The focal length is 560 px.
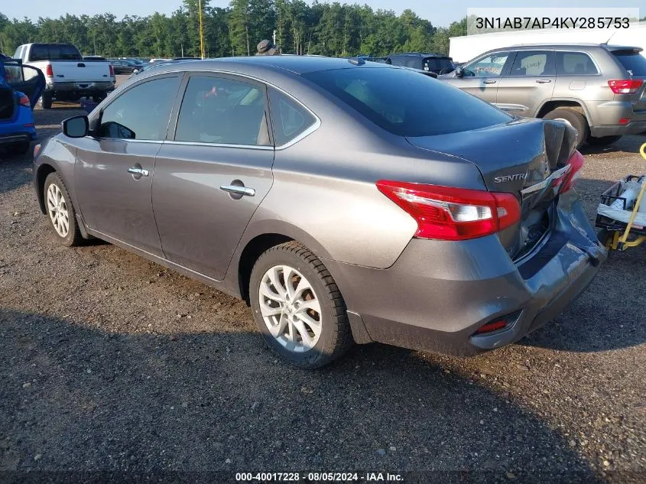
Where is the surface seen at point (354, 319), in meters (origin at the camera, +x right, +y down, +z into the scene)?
(0.16, 0.39, 2.80)

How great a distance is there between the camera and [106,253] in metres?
4.99

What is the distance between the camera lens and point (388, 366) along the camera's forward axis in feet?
10.3

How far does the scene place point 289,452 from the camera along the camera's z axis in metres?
2.51

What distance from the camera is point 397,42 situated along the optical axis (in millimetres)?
77250

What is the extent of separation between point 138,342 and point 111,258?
5.45 feet

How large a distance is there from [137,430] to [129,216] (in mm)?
1800

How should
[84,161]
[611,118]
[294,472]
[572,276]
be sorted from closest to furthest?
[294,472] → [572,276] → [84,161] → [611,118]

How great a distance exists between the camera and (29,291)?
13.9 feet

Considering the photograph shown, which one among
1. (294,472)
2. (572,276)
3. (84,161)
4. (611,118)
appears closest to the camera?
(294,472)

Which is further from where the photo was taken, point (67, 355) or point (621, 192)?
point (621, 192)

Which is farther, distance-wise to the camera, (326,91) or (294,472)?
(326,91)

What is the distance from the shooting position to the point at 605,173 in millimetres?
7734

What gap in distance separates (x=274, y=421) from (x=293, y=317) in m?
0.61

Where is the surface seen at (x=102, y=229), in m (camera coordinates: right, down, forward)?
(-1.74, -0.10, 4.39)

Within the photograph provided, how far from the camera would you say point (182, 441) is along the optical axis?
2.59 m

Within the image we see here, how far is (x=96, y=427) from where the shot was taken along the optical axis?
2.69 metres

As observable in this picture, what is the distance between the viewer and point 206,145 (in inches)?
136

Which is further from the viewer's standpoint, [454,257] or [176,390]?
[176,390]

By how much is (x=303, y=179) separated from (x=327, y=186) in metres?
0.17

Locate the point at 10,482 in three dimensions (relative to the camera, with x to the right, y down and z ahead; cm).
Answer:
(-133, 102, 236)

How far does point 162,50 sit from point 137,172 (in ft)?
273

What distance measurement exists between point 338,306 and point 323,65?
5.12 ft
